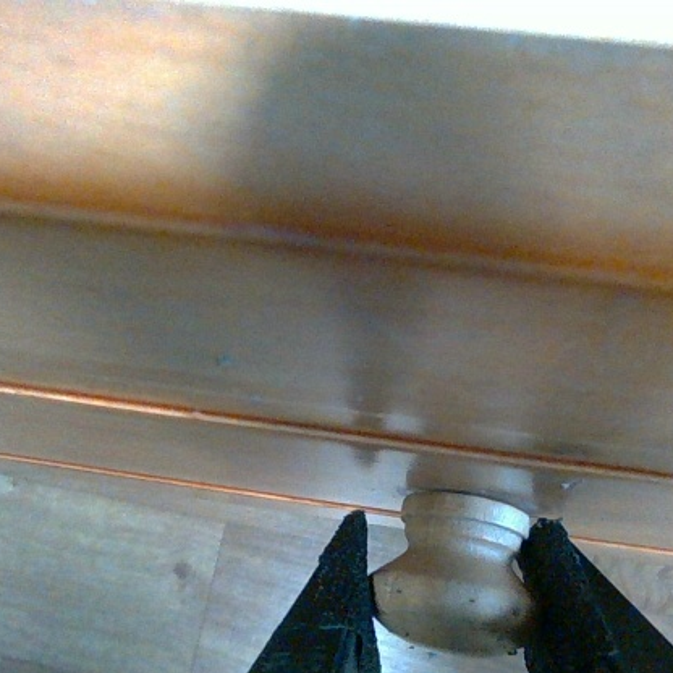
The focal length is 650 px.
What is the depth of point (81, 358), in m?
0.070
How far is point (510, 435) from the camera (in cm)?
7.2
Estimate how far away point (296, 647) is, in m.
0.071
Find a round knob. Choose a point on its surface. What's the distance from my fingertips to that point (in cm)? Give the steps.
Where the fingertips would meet: pixel (431, 541), depth ≈ 10.0 cm
Round knob: pixel (450, 594), depth ≈ 8.2 cm
Forward = object depth - fingertip depth = 8.2 - 10.0 = -1.8 cm
Right of the fingertips ≈ 0.1 cm
Down from the fingertips ≈ 0.3 cm
Straight-line distance = √(forward² + right² + down²) = √((-1.8)² + 0.1² + 0.3²) = 1.8 cm
